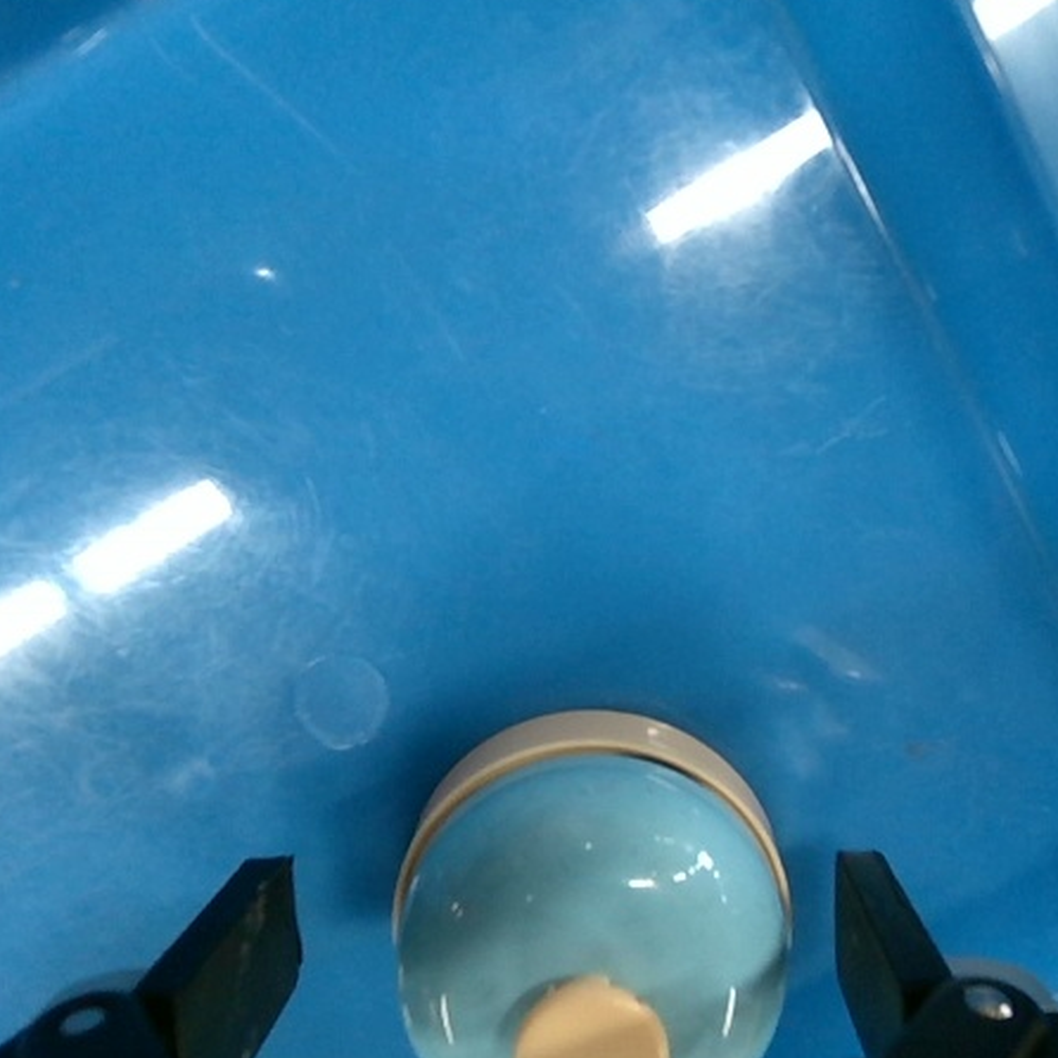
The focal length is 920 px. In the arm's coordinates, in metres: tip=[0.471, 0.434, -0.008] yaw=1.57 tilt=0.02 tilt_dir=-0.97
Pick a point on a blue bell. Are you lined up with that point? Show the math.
Blue bell: at (587, 902)
Going straight down, the gripper lands at: (564, 871)
Gap right in the picture ≈ 0.007 m
Gap up in the picture ≈ 0.015 m (as if seen from straight overhead; perspective puts the point's pixel below the landing spot)
Picture right, in the arm's axes = (cos(yaw), sin(yaw)) = (cos(1.57), sin(1.57)) = (0.001, 1.000)
Picture up, in the arm's axes = (-sin(yaw), cos(yaw)) = (-1.000, 0.001)
Move = gap right × picture right + gap up × picture up = 0.007 × (0.001, 1.000) + 0.015 × (-1.000, 0.001) = (-0.015, 0.007) m
New position = tip + move = (0.471, 0.434) + (-0.015, 0.007) = (0.456, 0.441) m
Length of the move = √((-0.015)² + 0.007²) = 0.017 m
Lined up (within 0.02 m)? 0.017 < 0.02, so yes
